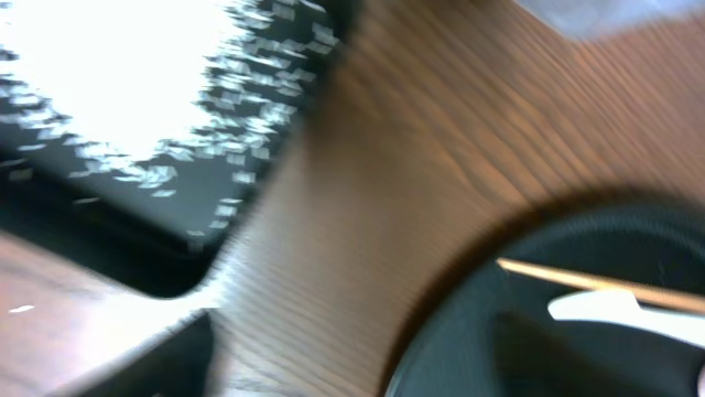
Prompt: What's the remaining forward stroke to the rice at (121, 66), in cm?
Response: 12.7cm

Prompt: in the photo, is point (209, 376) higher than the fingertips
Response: No

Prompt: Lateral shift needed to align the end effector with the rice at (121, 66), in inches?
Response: Left 4.8in

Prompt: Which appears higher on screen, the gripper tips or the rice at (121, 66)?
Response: The rice at (121, 66)

